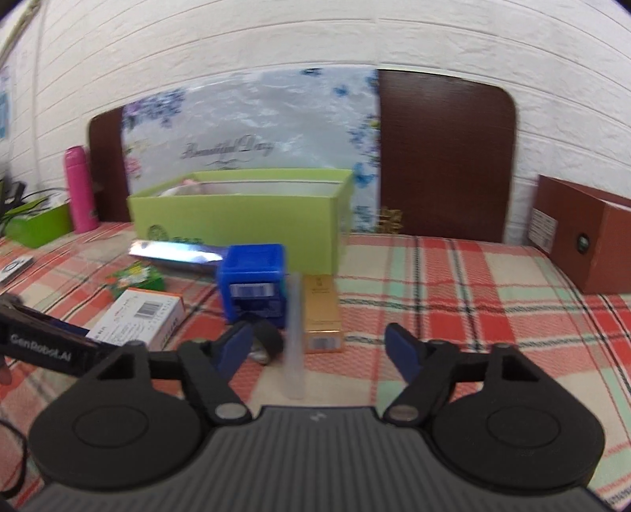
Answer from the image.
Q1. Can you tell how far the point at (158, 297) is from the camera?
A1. 0.232 meters.

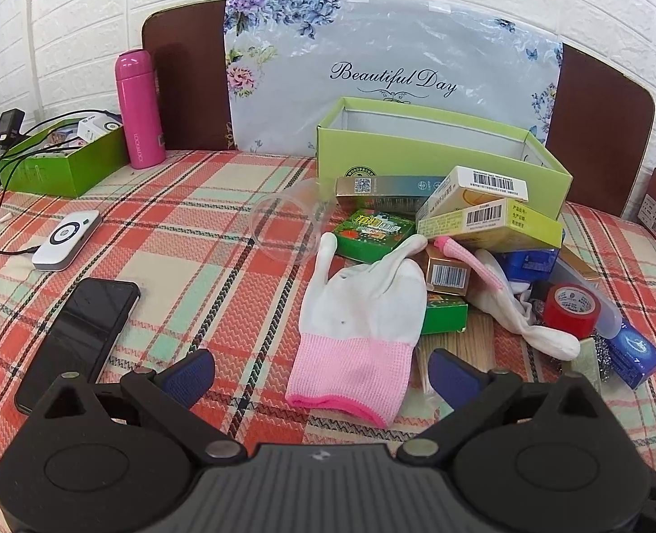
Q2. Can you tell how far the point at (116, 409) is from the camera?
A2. 0.077 meters.

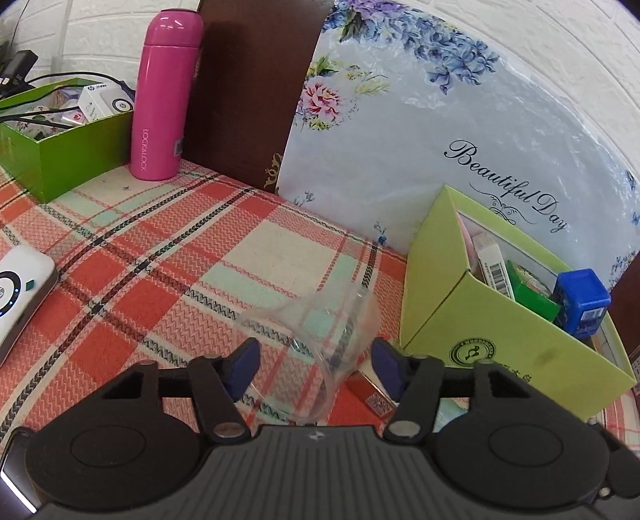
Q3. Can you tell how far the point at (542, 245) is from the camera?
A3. 0.268 meters.

